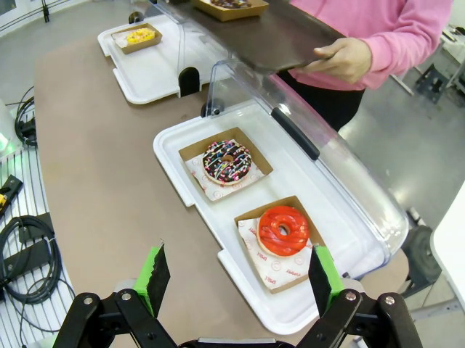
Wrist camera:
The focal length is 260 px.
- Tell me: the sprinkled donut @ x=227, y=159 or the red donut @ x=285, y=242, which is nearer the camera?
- The red donut.
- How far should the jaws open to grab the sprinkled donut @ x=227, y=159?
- About 3.5 inches.
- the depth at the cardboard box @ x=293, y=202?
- About 18.7 inches.
